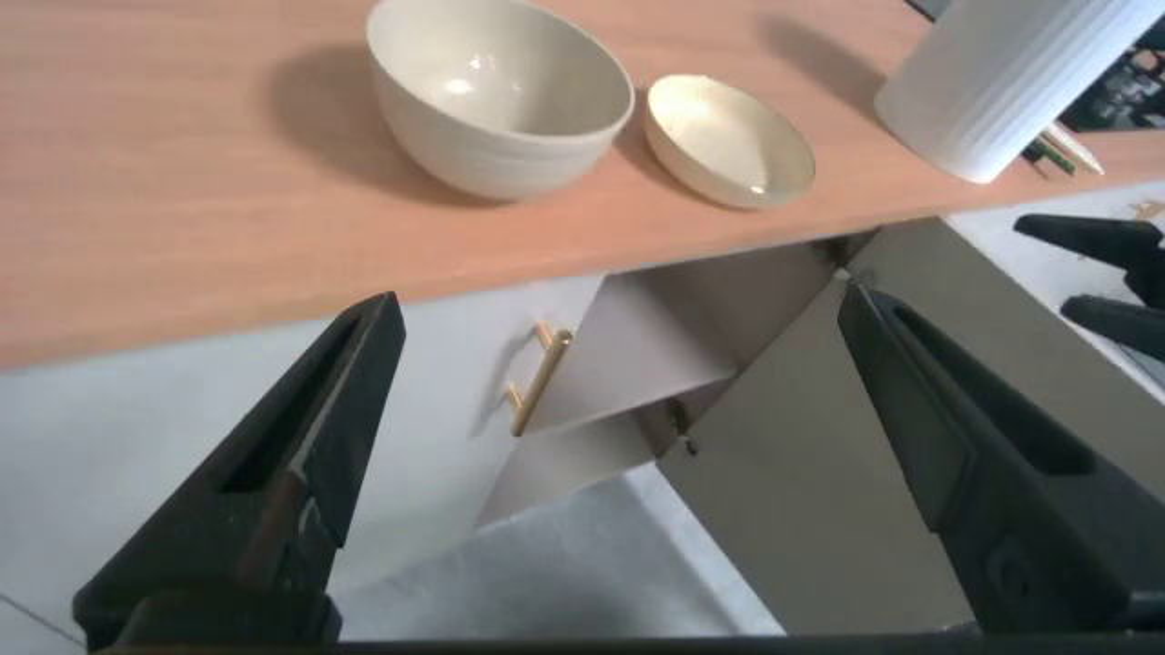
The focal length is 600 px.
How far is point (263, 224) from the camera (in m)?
0.287
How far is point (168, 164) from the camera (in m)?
0.288
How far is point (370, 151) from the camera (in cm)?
33.8
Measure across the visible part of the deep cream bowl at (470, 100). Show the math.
True span ≈ 13.7 cm
Endpoints: (379, 100), (634, 100)
Apparent span = 634 - 379 = 255 px
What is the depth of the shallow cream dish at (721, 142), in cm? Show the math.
True span ≈ 13.9 cm
Endpoints: (645, 101), (805, 188)
Apparent span = √((805 - 645)² + (188 - 101)²) = 182 px
Depth = focal length · true span / apparent span = 600 · 13.9 / 182 = 45.8 cm
